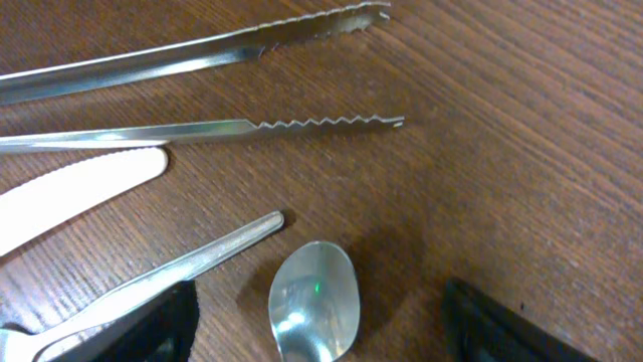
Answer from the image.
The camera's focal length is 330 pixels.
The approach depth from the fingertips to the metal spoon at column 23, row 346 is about 0.3 in.
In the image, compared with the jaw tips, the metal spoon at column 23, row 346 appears lower.
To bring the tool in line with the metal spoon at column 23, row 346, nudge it left.
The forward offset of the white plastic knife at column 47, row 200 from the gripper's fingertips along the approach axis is 1.4 in.
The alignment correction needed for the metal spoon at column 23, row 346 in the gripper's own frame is 4.2 in to the left and 1.2 in down.
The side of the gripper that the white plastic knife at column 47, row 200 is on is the left.
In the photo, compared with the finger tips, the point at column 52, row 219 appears higher.
